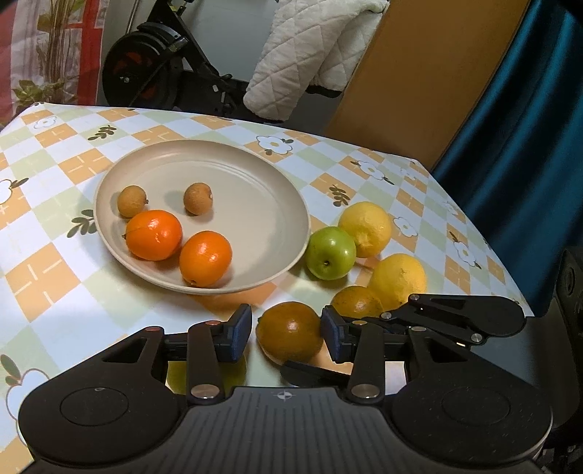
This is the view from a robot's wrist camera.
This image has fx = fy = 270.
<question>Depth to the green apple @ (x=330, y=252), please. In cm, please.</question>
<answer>Depth: 22.2 centimetres.</answer>
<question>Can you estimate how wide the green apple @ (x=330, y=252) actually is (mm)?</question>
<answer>Looks like 44 millimetres.</answer>
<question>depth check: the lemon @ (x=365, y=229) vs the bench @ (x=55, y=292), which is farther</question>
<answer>Probably the lemon.</answer>
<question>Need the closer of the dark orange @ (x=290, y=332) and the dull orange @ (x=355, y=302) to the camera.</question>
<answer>That's the dark orange.</answer>
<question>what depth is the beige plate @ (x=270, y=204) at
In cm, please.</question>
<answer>Looks like 28.2 centimetres.</answer>
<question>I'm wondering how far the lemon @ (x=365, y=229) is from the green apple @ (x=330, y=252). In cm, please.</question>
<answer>Roughly 5.0 centimetres.</answer>
